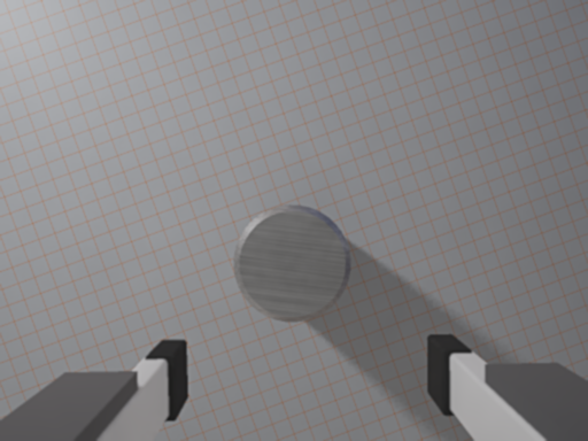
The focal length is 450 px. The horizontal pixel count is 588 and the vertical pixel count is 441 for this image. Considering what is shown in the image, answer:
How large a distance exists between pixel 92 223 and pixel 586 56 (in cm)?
45.2

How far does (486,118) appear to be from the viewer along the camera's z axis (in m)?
0.39

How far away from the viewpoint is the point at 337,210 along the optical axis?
0.39 meters

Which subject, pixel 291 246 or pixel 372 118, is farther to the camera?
pixel 372 118

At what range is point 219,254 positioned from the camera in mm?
389

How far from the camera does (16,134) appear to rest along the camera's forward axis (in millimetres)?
386

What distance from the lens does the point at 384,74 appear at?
39.2cm

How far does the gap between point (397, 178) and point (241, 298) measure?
0.17 meters

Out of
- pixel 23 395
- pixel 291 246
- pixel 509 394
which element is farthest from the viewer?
pixel 23 395

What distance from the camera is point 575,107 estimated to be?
39.5cm

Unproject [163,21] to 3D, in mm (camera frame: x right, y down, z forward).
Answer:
(-112, -171, 388)

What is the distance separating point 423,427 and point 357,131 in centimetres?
26.4

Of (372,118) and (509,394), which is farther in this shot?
(372,118)

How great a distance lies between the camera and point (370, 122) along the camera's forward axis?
0.39 meters

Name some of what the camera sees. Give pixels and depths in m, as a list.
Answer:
- can (292, 263): 0.281 m

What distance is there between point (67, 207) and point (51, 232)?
26 mm

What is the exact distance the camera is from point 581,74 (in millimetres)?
395

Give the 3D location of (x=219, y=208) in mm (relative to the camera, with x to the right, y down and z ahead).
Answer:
(-64, -10, 389)
